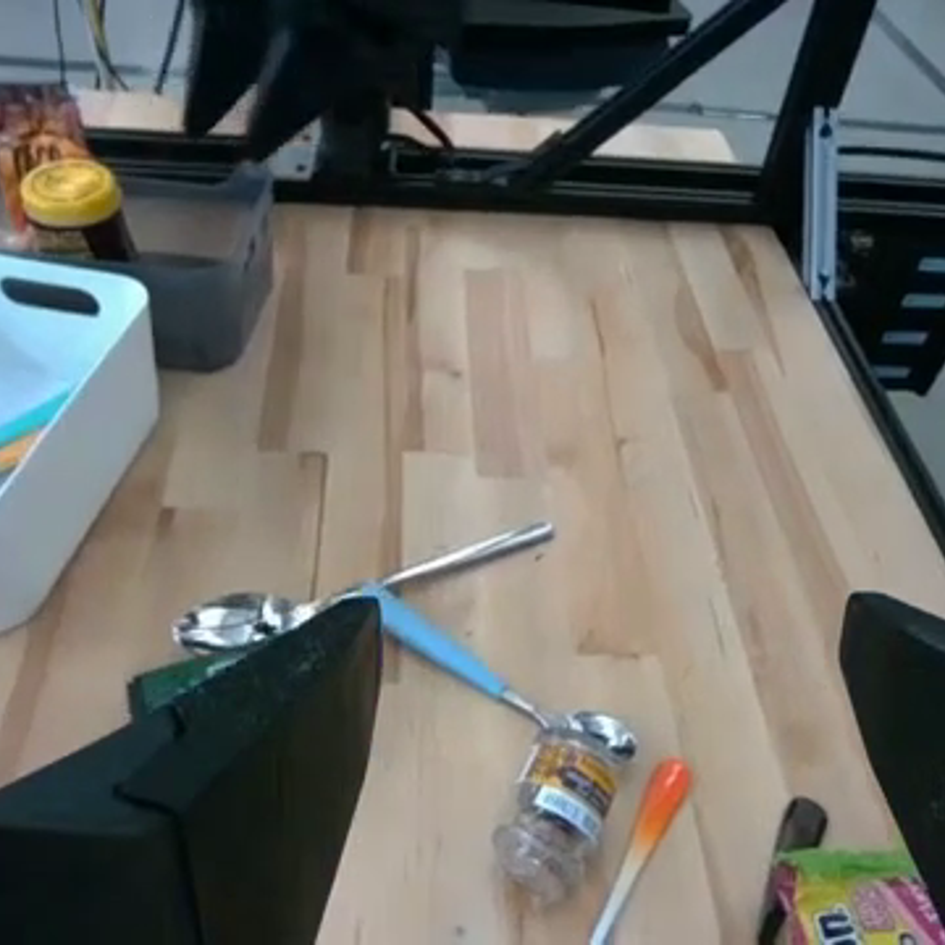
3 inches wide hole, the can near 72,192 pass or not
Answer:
Yes.
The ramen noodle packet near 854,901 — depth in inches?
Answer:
About 12.3 inches.
